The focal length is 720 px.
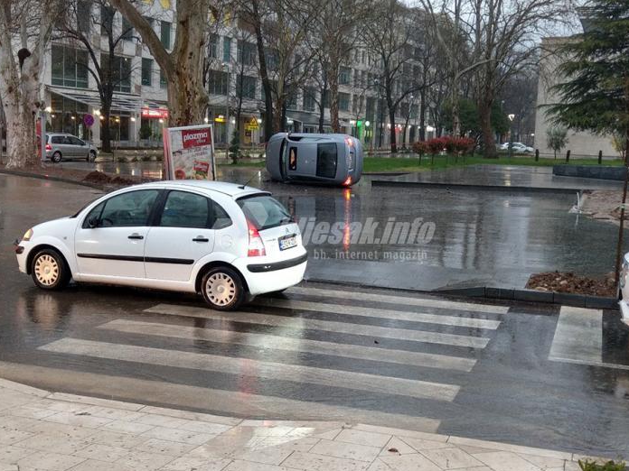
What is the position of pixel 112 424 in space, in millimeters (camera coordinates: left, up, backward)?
(1426, -1337, -5082)

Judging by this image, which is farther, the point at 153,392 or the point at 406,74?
the point at 406,74

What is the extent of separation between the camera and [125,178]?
1078 inches

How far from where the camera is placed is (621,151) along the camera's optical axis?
187 ft

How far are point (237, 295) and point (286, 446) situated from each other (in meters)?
4.23

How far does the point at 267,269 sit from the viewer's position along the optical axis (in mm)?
8783

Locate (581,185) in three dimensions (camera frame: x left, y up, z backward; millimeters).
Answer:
(-11724, 2202, -31311)

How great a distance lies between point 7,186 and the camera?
25194mm

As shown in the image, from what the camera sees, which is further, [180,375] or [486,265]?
[486,265]

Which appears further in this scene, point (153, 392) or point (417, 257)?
point (417, 257)

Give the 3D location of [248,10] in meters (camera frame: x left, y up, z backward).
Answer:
(3.24, 11.14, -35.39)

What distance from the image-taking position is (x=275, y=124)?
1770 inches

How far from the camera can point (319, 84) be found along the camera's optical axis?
65.7 metres

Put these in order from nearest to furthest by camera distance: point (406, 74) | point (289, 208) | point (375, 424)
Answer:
point (375, 424) < point (289, 208) < point (406, 74)

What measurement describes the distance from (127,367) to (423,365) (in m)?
2.81

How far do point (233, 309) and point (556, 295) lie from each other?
447 centimetres

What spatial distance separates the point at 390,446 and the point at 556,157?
2543 inches

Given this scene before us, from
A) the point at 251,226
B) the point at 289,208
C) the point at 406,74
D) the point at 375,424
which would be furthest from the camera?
the point at 406,74

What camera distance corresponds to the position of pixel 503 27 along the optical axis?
50931 millimetres

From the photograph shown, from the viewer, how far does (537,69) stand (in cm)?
5490

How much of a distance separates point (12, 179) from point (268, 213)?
22.2 meters

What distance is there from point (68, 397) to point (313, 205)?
54.6ft

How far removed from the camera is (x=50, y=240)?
9.68 meters
